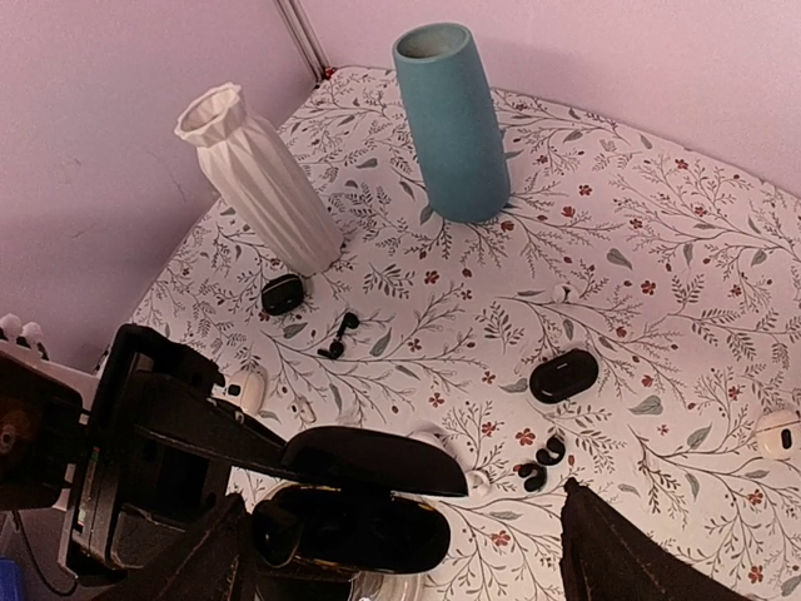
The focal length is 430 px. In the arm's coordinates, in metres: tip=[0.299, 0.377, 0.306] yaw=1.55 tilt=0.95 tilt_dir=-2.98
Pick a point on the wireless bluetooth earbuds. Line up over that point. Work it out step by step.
Wireless bluetooth earbuds: at (541, 458)
Where the gripper would land: (424, 514)
Offset right in the image ≈ 0.049 m
Offset up in the image ≈ 0.038 m
Image right, in the arm's axes = (cos(yaw), sin(yaw)) = (cos(1.55), sin(1.55)) = (0.021, 1.000)
Image up, in the arm's axes = (-sin(yaw), cos(yaw)) = (-1.000, 0.021)
Move = offset right × image right + offset up × image up = 0.049 × (0.021, 1.000) + 0.038 × (-1.000, 0.021) = (-0.037, 0.050) m
Target = tip + move = (0.299, 0.377) + (-0.037, 0.050) = (0.262, 0.427) m
Distance to move = √((-0.037)² + 0.050²) = 0.062 m
Lined up to begin with (within 0.02 m)? 0.062 ≥ 0.02, so no
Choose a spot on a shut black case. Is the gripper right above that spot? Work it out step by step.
Shut black case: at (563, 373)
Where the gripper would land: (424, 514)
Offset right in the image ≈ 0.078 m
Offset up in the image ≈ 0.111 m
Image right, in the arm's axes = (cos(yaw), sin(yaw)) = (cos(1.55), sin(1.55)) = (0.021, 1.000)
Image up, in the arm's axes = (-sin(yaw), cos(yaw)) = (-1.000, 0.021)
Move = offset right × image right + offset up × image up = 0.078 × (0.021, 1.000) + 0.111 × (-1.000, 0.021) = (-0.109, 0.080) m
Target = tip + move = (0.299, 0.377) + (-0.109, 0.080) = (0.190, 0.457) m
Distance to move = √((-0.109)² + 0.080²) = 0.135 m
Lined up (within 0.02 m)? 0.135 ≥ 0.02, so no
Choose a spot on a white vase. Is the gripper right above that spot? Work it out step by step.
White vase: at (257, 175)
Where the gripper would land: (424, 514)
Offset right in the image ≈ -0.166 m
Offset up in the image ≈ 0.273 m
Image right, in the arm's axes = (cos(yaw), sin(yaw)) = (cos(1.55), sin(1.55)) = (0.021, 1.000)
Image up, in the arm's axes = (-sin(yaw), cos(yaw)) = (-1.000, 0.021)
Move = offset right × image right + offset up × image up = -0.166 × (0.021, 1.000) + 0.273 × (-1.000, 0.021) = (-0.276, -0.160) m
Target = tip + move = (0.299, 0.377) + (-0.276, -0.160) = (0.023, 0.217) m
Distance to move = √((-0.276)² + (-0.160)²) = 0.319 m
Lined up (within 0.02 m)? 0.319 ≥ 0.02, so no
